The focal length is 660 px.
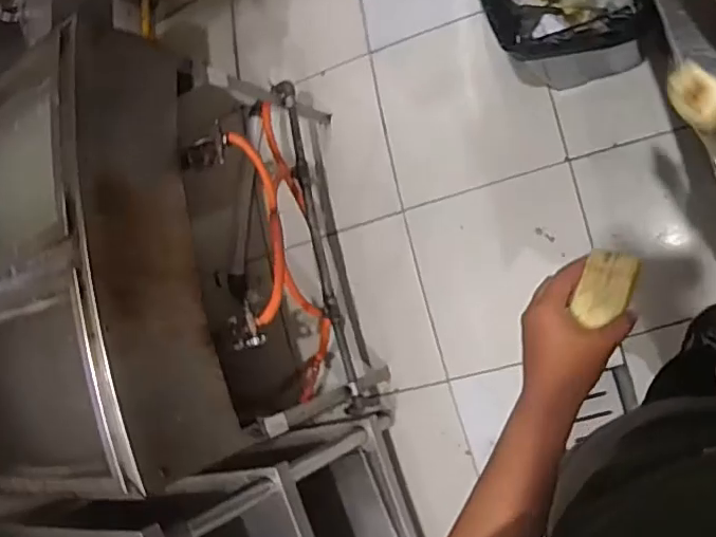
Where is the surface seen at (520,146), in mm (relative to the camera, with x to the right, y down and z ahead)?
(353, -267, 1381)

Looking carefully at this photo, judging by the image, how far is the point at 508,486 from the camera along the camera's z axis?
0.445 m

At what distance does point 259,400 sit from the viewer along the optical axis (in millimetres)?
1632

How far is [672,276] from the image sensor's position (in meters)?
1.192

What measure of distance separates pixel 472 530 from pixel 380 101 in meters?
1.226

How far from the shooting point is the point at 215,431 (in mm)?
945

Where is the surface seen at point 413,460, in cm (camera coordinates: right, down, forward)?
(11.0, 45.0, 150.3)

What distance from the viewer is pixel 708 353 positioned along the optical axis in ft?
3.813

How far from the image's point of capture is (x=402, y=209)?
1500mm

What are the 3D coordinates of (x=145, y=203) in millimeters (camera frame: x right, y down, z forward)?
(-331, -87, 960)

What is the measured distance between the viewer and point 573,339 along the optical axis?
0.469 m

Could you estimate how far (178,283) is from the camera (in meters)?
0.990

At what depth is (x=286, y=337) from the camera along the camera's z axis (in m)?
1.627
